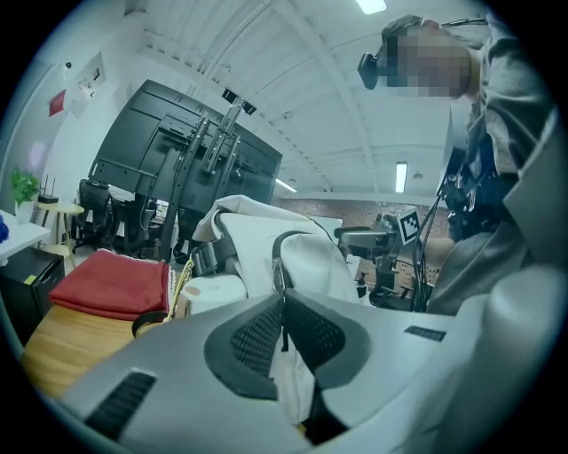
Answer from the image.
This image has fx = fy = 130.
<question>How far is the surface at (293, 167) away from the surface at (167, 166)?</question>
<answer>approximately 3.72m</answer>
<question>Tell me the distance from the viewpoint to the surface at (293, 167).</question>
<answer>approximately 3.86m</answer>
<question>What is the depth value of the surface at (398, 242)?</question>
<answer>approximately 0.23m</answer>
<question>From the camera's point of view, is the surface at (259, 118) more than 1m away? Reply YES or NO.</question>
<answer>YES</answer>
